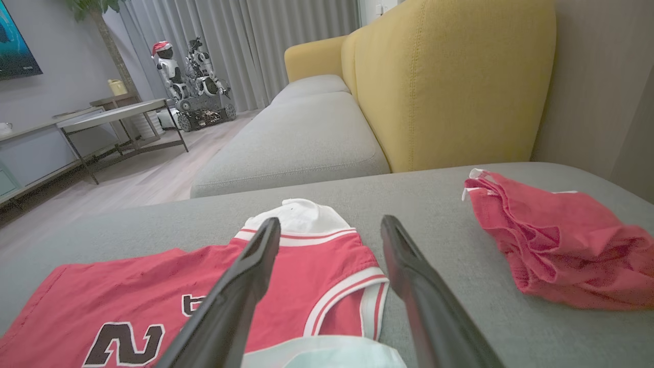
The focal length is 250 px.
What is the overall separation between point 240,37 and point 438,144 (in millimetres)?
3673

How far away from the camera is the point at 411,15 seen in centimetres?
48.4

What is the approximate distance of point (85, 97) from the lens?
95.94 inches

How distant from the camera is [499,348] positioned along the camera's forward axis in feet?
0.612

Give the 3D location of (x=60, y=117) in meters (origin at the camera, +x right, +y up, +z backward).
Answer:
(-2.328, 0.761, -2.077)

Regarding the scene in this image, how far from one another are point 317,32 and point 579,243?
3849mm

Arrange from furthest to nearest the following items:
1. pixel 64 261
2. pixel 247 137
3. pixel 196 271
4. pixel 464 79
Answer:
pixel 247 137 → pixel 464 79 → pixel 64 261 → pixel 196 271

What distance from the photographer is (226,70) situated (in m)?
3.440

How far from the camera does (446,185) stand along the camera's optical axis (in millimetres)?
395

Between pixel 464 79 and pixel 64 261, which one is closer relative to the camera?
pixel 64 261

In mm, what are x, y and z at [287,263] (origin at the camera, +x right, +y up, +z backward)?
(-44, -66, -279)

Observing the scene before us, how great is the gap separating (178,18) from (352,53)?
2.982m

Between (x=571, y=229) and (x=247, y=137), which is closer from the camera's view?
(x=571, y=229)

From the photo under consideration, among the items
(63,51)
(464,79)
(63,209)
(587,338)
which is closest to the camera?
(587,338)

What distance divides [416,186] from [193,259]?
0.336m

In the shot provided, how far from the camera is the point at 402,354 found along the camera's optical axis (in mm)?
195

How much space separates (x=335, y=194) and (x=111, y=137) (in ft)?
9.816

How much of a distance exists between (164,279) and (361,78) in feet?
3.768

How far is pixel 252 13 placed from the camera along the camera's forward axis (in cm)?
314.1

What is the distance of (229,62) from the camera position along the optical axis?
3390mm

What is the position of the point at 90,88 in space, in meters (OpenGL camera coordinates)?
(-2.457, 1.202, -2.495)

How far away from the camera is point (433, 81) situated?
0.491 metres

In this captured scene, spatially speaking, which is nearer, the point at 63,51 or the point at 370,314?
the point at 370,314
